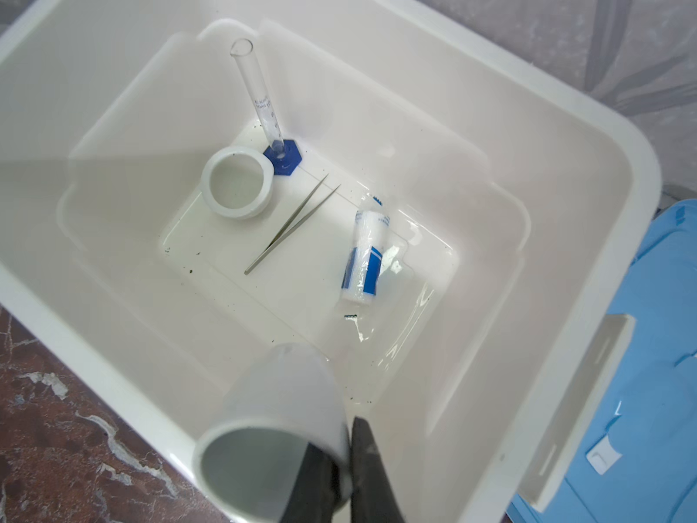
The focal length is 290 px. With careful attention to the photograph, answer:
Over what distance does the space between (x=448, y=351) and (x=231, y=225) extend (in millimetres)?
240

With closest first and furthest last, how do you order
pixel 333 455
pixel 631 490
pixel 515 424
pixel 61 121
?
pixel 333 455
pixel 515 424
pixel 61 121
pixel 631 490

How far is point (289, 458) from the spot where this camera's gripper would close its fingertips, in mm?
19

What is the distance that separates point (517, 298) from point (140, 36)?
0.973 ft

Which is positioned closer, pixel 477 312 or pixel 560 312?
pixel 560 312

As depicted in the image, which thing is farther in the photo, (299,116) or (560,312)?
(299,116)

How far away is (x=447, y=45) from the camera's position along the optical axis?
6.23 inches

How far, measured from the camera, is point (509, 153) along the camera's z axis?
0.613ft

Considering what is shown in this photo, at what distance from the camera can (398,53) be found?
0.179 metres

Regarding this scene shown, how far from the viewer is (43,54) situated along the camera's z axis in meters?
0.164

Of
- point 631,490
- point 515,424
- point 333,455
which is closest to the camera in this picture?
point 333,455

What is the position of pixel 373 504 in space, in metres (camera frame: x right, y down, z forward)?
(0.005, 0.048, 0.062)

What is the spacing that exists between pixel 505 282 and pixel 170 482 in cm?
33.3

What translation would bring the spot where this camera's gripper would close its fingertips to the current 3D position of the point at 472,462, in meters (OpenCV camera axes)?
(0.058, 0.029, 0.034)

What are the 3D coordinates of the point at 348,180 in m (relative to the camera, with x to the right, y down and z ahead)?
(-0.001, -0.081, 0.319)

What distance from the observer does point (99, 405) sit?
0.924 ft

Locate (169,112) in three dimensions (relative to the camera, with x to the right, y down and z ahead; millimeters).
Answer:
(-151, -117, 242)

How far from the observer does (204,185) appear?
0.919 feet

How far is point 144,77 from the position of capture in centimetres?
21.4

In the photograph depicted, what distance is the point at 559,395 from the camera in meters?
0.124

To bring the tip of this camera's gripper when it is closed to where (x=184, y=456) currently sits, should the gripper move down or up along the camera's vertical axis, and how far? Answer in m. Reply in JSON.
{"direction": "down", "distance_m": 0.024}

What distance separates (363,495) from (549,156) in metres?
0.186

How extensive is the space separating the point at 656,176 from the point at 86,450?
466mm

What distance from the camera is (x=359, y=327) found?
0.292 m

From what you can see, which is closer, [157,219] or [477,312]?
[477,312]

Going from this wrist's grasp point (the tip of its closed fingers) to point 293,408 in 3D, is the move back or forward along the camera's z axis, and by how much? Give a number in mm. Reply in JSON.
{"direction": "back", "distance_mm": 17}

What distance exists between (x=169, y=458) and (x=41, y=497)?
0.963 ft
